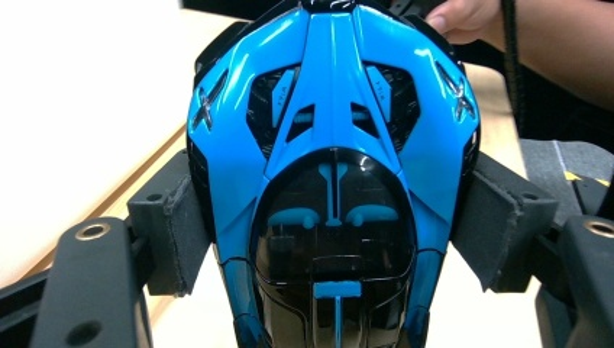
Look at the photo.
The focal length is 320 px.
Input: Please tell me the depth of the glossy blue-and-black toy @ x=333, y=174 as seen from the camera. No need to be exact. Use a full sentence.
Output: The glossy blue-and-black toy @ x=333, y=174 appears at a camera distance of 7 centimetres.
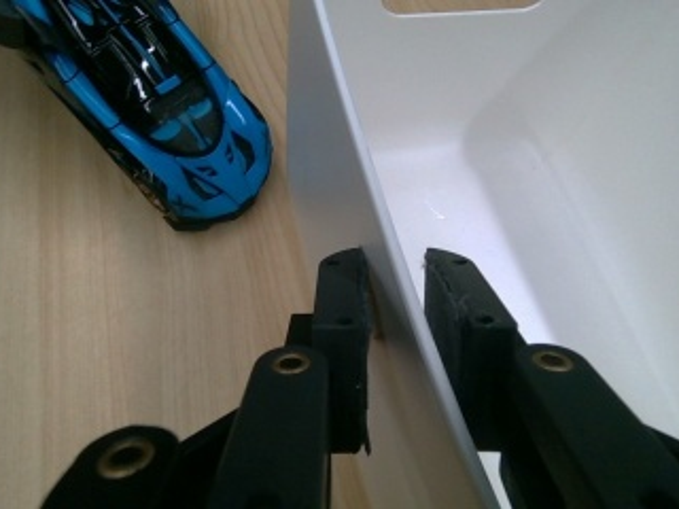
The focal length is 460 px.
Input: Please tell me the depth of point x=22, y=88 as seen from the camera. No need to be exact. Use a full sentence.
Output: Point x=22, y=88 appears at a camera distance of 26 centimetres.
